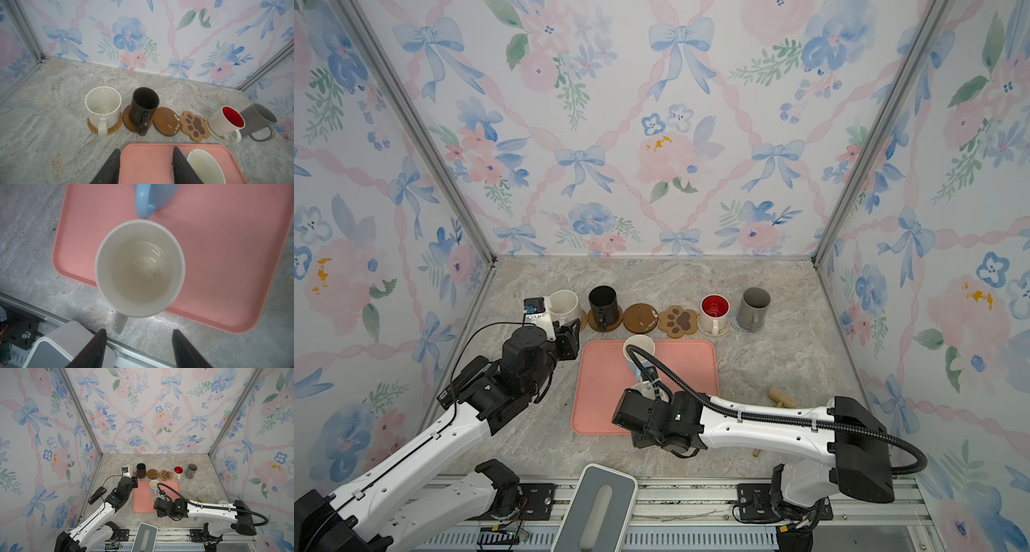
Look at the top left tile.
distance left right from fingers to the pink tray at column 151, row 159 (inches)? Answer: right: 0.7
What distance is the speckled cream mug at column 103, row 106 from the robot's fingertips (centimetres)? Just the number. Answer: 28.8
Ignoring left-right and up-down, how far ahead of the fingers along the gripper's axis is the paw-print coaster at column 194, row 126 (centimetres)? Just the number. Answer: 24.1
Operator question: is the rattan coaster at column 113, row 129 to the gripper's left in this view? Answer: Yes
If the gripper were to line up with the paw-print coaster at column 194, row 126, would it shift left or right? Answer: right
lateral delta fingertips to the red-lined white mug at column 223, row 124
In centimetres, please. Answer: right: 27.8
